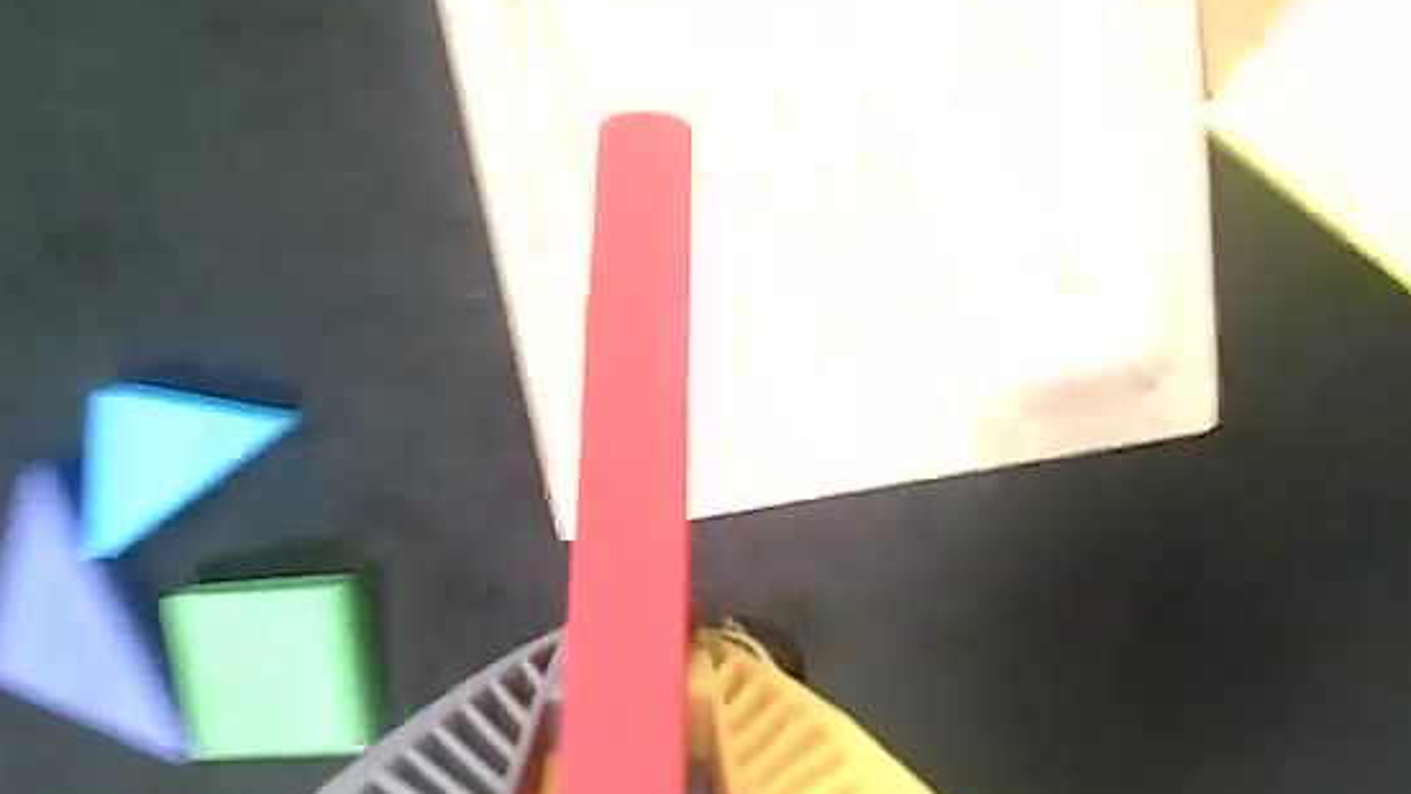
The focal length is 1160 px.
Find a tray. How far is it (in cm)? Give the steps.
Position in the image: (897, 167)
Edge pixels: (484, 211), (1205, 172)
Span in the image = sqrt((1205 - 484)**2 + (211 - 172)**2) = 722 px
True span ~ 12.1 cm
Distance from the camera = focal length * true span / span in the image = 1160 * 12.1 / 722 = 19.4 cm
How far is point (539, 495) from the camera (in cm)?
22.4
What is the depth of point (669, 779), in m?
0.094
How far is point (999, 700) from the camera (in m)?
0.230
